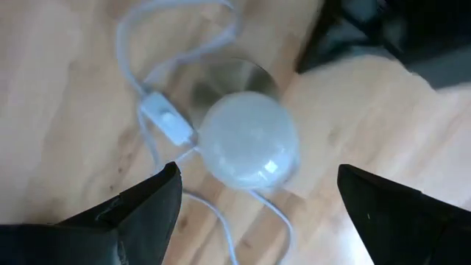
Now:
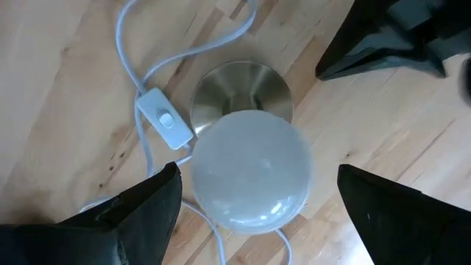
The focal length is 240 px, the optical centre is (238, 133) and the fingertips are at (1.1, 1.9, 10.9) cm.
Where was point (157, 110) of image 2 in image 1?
[159, 110]
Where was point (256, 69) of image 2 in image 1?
[244, 66]
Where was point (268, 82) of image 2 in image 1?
[255, 76]
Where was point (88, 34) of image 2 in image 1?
[92, 48]
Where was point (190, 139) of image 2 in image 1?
[191, 135]
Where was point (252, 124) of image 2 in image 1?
[243, 105]
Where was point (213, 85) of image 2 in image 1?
[208, 84]
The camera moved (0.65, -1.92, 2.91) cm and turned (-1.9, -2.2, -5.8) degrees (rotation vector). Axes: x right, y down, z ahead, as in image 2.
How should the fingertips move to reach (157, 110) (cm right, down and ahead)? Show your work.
In image 1: (159, 110)
Lens distortion: small
Corrected for the turn = (159, 110) rotated by (1.9, 2.2, 5.8) degrees = (172, 95)
Disparity in x = 172 - 157 = 15 px
Pixels from centre = 172 - 238 = -66 px
Depth = (focal length × move right - pixels from centre × move ahead) / disparity = (240 × 0.65 - (-66) × 2.91) / 15 = (156 - (-192.06)) / 15 = 348.06 / 15 = 23.2 cm
Right of the camera = (x - centre x) × depth / focal length = (157 - 238) × 23.2 / 240 = -7.8 cm
Down from the camera = (y - centre y) × depth / focal length = (110 - 133) × 23.2 / 240 = -2.2 cm
Offset = (right, down, depth) - fingertips = (-7.8, -2.2, 23.2) - (1.1, 1.9, 10.9) = (-8.9, -4.1, 12.3) cm
Would closing now pinch that exact spot? no
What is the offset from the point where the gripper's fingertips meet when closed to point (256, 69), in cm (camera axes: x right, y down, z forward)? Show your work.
In image 1: (244, 66)
Lens distortion: small, but there's too little parallax to triangulate reliably
Estimated depth ≈ 22.4 cm
Right of the camera = (x - centre x) × depth / focal length = (256 - 238) × 22.4 / 240 = 1.7 cm
Down from the camera = (y - centre y) × depth / focal length = (69 - 133) × 22.4 / 240 = -6.0 cm
Offset = (right, down, depth) - fingertips = (1.7, -6.0, 22.4) - (1.1, 1.9, 10.9) = (0.6, -7.9, 11.5) cm
Would closing now pinch that exact spot? no
